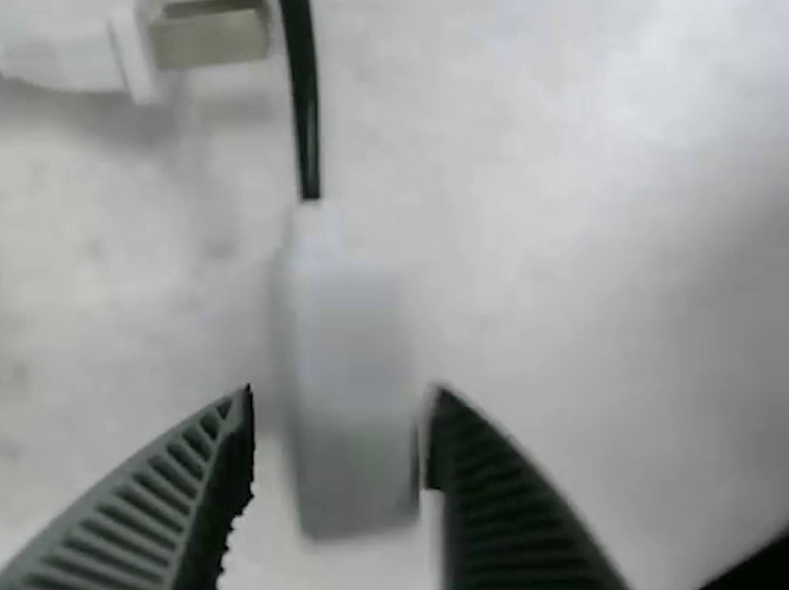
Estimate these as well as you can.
> The white outlet socket — real length? [centimeters] No need to be exact.
6 centimeters
> Tell me the width of the white outlet socket in the real world. [centimeters] No need to be exact.
3 centimeters
> From where this photo was taken, how far away is the bench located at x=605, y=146? [centimeters] No need to be exact.
12 centimeters
